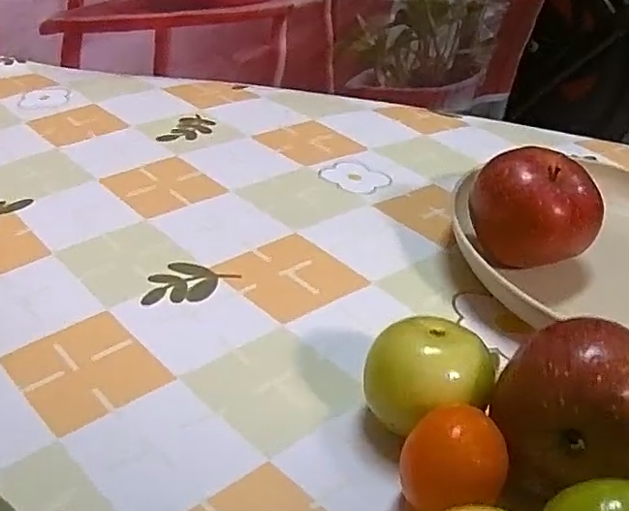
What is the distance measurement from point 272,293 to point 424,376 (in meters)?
0.113

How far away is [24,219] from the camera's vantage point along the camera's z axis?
14.81 inches

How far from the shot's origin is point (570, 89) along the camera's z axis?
4.753 feet

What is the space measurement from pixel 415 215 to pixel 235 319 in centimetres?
13.9

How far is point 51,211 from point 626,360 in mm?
301

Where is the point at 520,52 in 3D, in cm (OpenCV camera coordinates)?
(41.0, -43.2, 143.0)

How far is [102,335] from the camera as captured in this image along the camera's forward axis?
12.01 inches

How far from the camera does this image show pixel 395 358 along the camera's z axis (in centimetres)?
25.1

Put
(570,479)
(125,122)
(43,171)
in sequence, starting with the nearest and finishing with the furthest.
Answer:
(570,479)
(43,171)
(125,122)

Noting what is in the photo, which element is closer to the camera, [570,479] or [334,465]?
[570,479]

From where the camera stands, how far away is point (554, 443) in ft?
0.734

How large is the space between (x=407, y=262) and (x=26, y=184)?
227 millimetres

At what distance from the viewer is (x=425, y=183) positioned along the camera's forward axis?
44.9 centimetres

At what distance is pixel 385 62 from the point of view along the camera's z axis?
120.6cm

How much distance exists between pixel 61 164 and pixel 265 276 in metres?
0.170

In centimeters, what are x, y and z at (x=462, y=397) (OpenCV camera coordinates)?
(5.1, 4.8, 24.3)

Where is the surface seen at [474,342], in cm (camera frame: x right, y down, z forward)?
(5.8, 3.1, 25.6)

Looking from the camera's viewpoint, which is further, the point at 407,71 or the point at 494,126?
the point at 407,71

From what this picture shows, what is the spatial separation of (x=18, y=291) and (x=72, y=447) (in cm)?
10.3

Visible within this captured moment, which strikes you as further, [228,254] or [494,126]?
[494,126]

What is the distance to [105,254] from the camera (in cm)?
35.5

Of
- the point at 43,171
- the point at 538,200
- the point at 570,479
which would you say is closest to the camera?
the point at 570,479

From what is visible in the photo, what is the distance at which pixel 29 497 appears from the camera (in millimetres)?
232
